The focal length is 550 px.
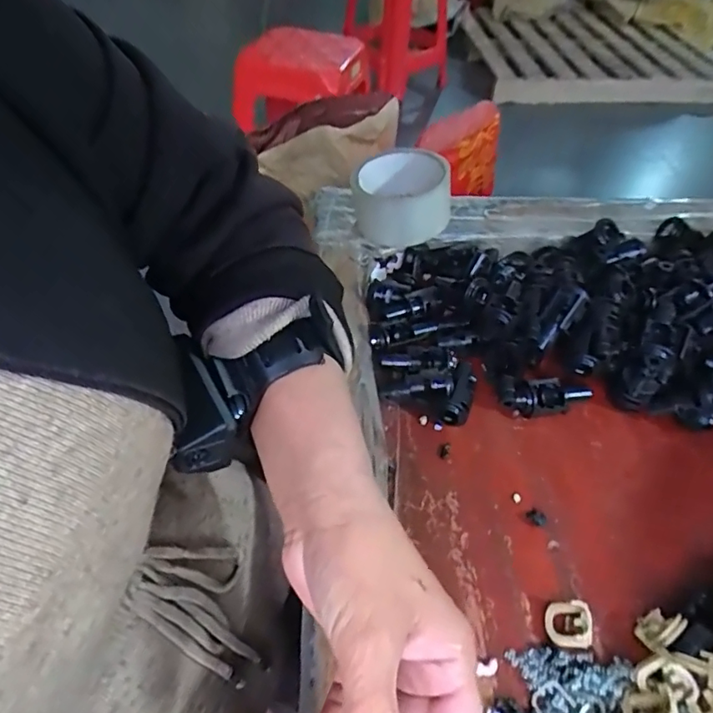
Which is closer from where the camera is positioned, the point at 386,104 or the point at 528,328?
the point at 528,328

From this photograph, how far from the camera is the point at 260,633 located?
0.335 m

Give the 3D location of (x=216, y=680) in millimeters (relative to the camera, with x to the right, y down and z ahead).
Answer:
(-73, 168, 283)

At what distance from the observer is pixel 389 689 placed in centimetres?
18.6

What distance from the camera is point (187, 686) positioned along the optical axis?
0.263 meters

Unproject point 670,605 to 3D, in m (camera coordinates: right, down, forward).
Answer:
(0.181, 0.144, 0.315)

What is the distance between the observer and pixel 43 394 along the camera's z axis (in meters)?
0.160

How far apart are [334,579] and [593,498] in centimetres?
23.7

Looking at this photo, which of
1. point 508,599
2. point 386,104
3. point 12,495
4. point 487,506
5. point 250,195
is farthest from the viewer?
point 386,104

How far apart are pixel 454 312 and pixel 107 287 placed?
30.7 cm

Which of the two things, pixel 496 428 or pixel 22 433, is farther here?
pixel 496 428

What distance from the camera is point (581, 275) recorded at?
1.512 feet

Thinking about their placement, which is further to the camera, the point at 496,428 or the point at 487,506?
the point at 496,428

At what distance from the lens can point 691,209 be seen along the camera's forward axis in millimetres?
553

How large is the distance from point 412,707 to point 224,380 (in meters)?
0.160

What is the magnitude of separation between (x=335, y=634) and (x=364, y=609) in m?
0.013

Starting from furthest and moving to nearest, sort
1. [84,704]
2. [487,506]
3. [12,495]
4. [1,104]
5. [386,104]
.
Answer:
[386,104]
[487,506]
[84,704]
[1,104]
[12,495]

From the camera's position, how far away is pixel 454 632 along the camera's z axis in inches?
8.03

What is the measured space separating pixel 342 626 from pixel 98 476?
3.81 inches

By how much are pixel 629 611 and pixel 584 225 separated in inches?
13.84

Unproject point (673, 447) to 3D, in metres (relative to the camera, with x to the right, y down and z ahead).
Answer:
(0.231, 0.067, 0.399)

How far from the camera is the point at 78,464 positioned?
0.541 feet

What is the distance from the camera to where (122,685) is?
9.27 inches
